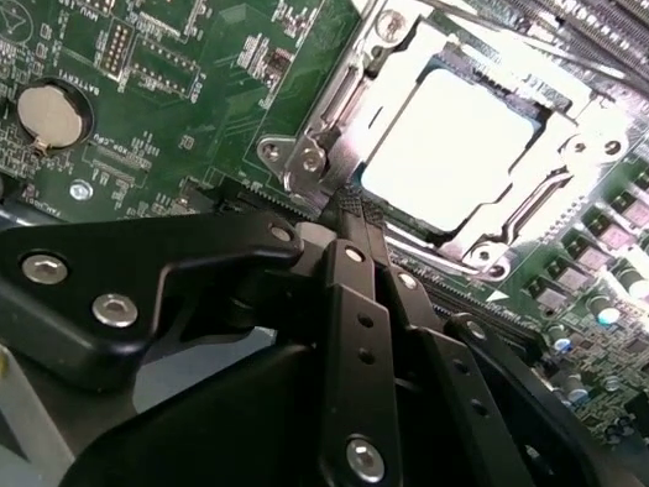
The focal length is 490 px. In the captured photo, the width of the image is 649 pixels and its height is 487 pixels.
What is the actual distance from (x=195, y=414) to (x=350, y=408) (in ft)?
0.070

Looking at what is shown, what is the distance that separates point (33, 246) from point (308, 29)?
0.101 meters

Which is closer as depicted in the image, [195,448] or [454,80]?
[195,448]

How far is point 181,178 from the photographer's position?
16.8 centimetres

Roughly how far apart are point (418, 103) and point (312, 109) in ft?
0.105

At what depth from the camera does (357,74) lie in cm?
14.2

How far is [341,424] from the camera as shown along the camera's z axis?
0.065 metres

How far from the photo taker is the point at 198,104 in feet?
0.507

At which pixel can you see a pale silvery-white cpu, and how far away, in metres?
[449,146], 0.152 metres

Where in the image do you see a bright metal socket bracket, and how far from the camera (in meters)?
[326, 122], 0.150 meters

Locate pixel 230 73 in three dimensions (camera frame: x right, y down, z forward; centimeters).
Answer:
(-2.9, -5.2, 14.9)

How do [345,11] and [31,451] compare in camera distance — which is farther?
[345,11]

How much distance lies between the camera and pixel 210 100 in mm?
154

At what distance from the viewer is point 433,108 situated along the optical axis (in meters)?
0.146

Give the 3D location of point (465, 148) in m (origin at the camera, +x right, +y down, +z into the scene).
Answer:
(0.043, -0.029, 0.152)

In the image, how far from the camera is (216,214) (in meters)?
0.107

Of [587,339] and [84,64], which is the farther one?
[587,339]

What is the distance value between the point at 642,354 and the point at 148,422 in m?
0.213

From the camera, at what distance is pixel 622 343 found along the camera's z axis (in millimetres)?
203
